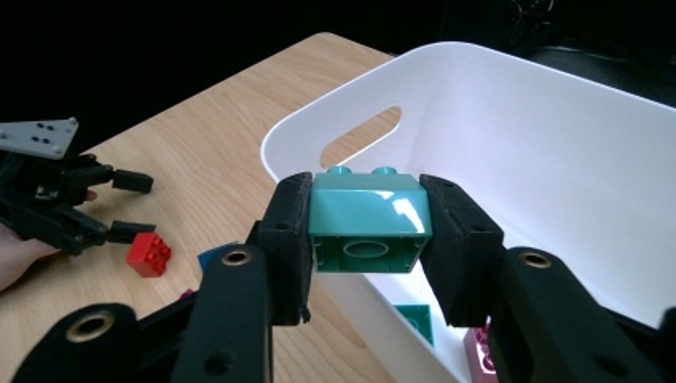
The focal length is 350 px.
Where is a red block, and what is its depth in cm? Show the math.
Pixel: (149, 256)
Endpoints: (134, 241), (163, 270)
Apparent size = √((163 − 134)² + (270 − 241)²) = 41 px
True size ≈ 3.9 cm
Depth = focal length × true size ÷ apparent size = 350 × 3.9 ÷ 41 = 33.3 cm
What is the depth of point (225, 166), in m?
0.43
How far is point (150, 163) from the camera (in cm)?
45.6
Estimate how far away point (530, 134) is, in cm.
25.0
